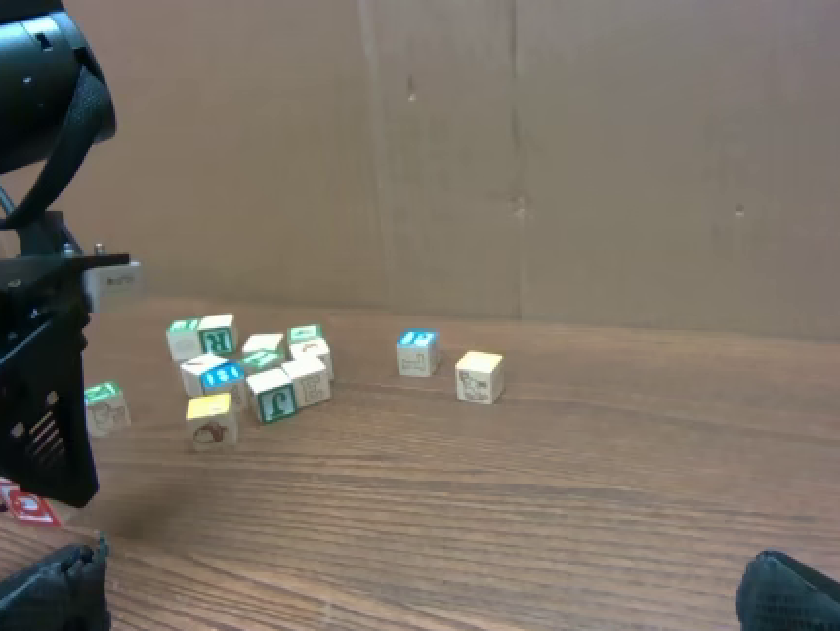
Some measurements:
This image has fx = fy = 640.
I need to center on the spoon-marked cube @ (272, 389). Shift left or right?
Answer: To bring the tool in line with the spoon-marked cube @ (272, 389), nudge it left.
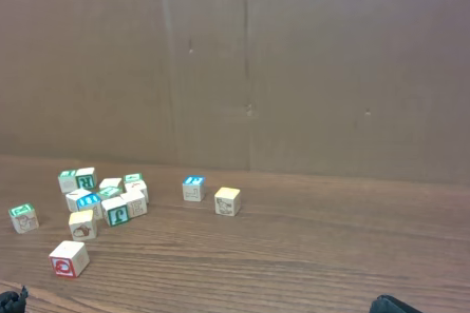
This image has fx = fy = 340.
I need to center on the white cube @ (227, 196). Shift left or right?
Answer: To bring the tool in line with the white cube @ (227, 196), nudge it right.
